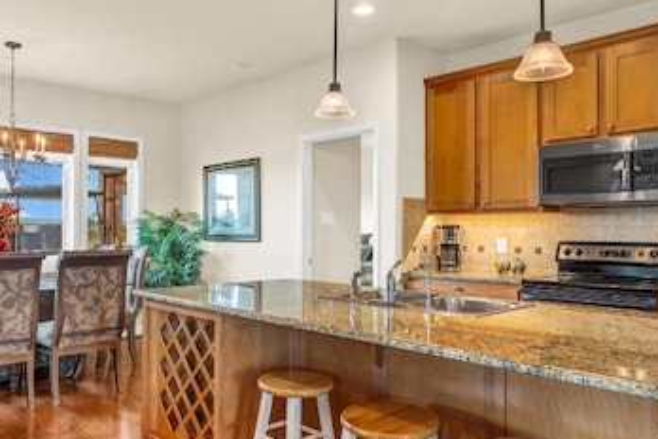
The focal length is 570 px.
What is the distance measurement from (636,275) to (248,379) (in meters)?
2.60

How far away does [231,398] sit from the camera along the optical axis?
2.37 meters

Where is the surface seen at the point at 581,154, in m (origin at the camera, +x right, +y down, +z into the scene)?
(1.57, -0.41, 3.78)

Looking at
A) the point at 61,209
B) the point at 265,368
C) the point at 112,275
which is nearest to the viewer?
the point at 265,368

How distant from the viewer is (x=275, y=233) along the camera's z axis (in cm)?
520

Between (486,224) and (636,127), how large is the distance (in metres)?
1.24

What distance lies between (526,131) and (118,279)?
303cm

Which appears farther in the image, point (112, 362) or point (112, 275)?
point (112, 362)

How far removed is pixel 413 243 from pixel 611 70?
5.64 ft

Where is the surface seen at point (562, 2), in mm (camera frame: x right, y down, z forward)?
(1435, -1349, 3724)

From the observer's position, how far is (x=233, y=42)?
4312 millimetres

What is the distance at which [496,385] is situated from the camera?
6.44ft

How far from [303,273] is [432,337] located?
3.31 m

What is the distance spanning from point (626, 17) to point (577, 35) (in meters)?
0.29

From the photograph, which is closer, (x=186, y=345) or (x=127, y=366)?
(x=186, y=345)

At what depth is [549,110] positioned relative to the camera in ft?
13.1

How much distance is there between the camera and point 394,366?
2227 mm

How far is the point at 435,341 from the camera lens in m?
1.61

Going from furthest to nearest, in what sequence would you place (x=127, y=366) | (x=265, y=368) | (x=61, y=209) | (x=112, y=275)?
(x=61, y=209) → (x=127, y=366) → (x=112, y=275) → (x=265, y=368)

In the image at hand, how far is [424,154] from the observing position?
178 inches

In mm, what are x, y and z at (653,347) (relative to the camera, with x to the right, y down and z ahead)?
(854, 340, 1616)

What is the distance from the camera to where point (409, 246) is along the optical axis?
4.39 m

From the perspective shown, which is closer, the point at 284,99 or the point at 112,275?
the point at 112,275
